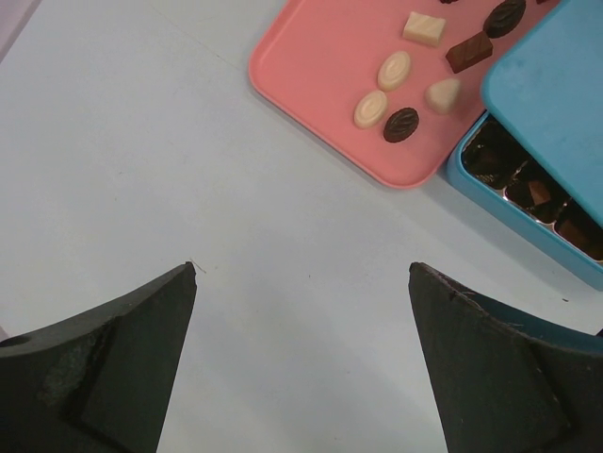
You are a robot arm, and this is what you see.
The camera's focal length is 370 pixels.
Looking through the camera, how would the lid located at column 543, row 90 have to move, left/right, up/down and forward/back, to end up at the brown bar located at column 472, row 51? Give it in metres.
left: 0.024, up: 0.057 and forward: 0.060
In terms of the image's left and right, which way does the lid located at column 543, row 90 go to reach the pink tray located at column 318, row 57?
left
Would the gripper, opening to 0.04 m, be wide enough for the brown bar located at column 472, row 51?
Yes
